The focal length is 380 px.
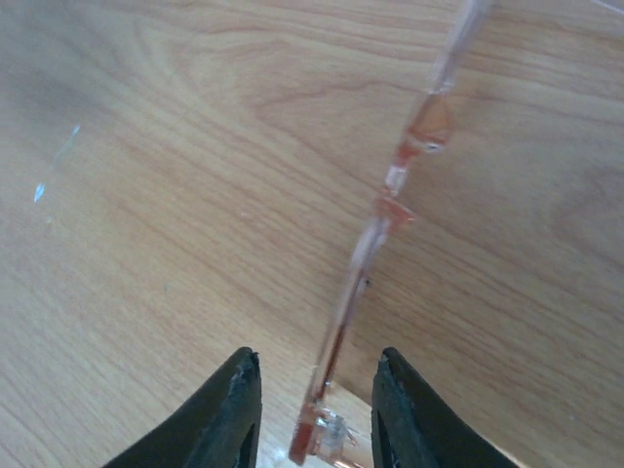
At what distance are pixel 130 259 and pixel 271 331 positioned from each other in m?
0.068

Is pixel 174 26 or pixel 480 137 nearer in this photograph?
pixel 480 137

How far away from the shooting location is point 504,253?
4.35 inches

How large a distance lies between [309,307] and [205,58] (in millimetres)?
111

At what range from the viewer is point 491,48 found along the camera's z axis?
0.121 m

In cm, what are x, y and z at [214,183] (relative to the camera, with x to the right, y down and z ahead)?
(-3.7, -1.9, 14.6)

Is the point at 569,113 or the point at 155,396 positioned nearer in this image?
the point at 569,113

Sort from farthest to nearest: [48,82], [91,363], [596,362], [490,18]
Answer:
[48,82] → [91,363] → [490,18] → [596,362]

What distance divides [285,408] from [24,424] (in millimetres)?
118

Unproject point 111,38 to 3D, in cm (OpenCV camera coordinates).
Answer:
(-9.4, -9.1, 17.8)

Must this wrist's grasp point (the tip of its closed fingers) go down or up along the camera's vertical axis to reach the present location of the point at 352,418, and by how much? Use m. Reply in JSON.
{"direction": "down", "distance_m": 0.025}

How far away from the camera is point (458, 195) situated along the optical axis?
0.385 ft

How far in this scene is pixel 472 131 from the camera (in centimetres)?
11.9

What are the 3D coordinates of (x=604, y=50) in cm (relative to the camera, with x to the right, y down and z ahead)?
(8.5, -5.3, 11.0)

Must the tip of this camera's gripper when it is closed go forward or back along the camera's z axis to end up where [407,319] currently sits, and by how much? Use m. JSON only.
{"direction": "forward", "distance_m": 0.021}

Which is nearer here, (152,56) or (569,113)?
(569,113)

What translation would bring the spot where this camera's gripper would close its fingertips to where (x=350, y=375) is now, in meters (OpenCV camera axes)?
(0.011, 0.012, 0.024)

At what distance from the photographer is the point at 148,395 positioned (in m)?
0.141

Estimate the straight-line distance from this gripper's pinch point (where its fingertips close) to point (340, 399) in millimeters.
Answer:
32

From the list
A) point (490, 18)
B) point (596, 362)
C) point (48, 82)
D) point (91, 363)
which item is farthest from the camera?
point (48, 82)

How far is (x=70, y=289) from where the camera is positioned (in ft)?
0.530

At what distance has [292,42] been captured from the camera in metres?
0.145

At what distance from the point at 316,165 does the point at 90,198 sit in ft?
0.342

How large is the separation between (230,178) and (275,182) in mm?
19

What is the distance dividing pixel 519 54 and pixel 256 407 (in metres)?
0.128

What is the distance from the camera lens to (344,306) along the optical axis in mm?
123

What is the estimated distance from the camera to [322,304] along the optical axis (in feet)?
0.412
